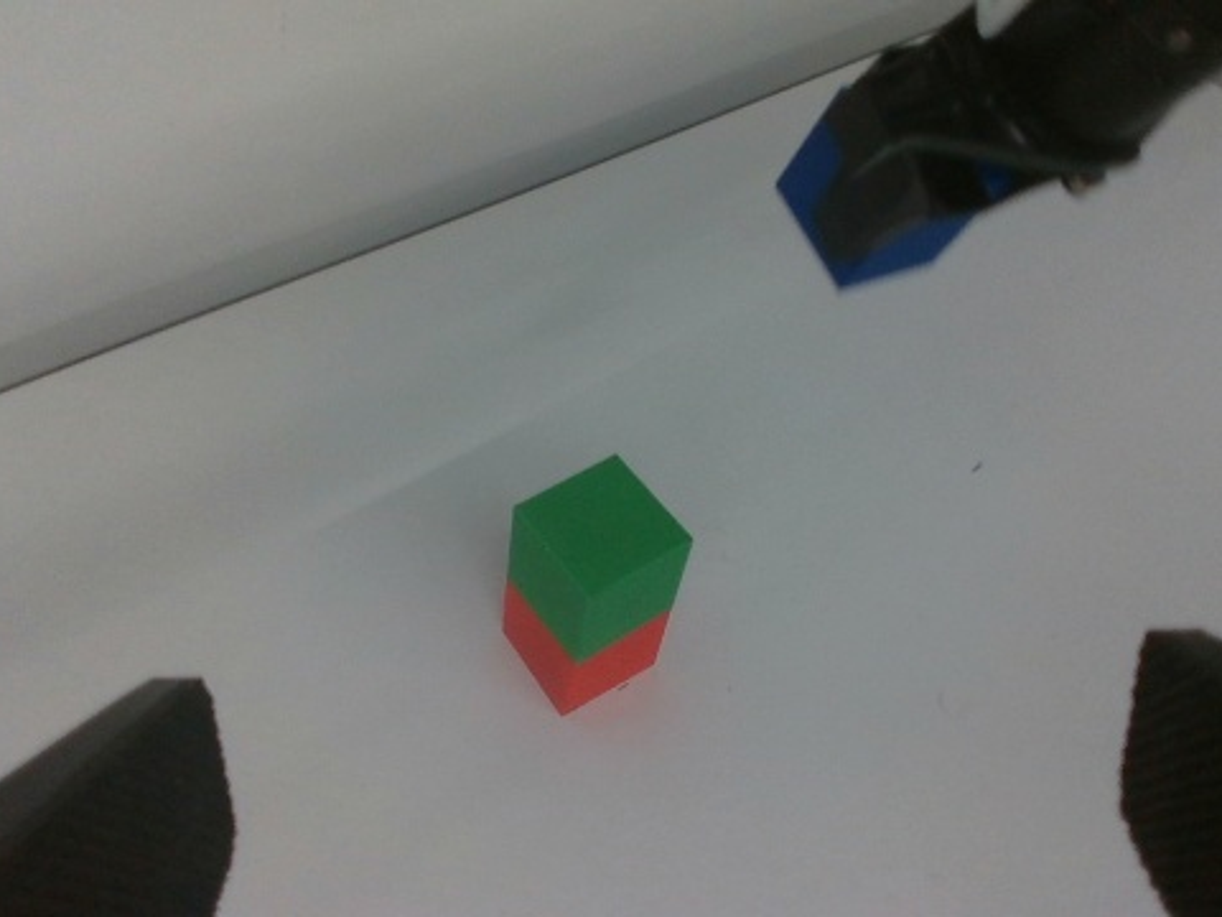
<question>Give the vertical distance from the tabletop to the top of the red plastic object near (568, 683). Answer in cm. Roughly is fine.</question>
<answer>4 centimeters.</answer>
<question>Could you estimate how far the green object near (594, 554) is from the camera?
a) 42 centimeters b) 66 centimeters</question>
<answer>a</answer>
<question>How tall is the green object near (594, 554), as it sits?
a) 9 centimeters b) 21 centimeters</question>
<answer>a</answer>
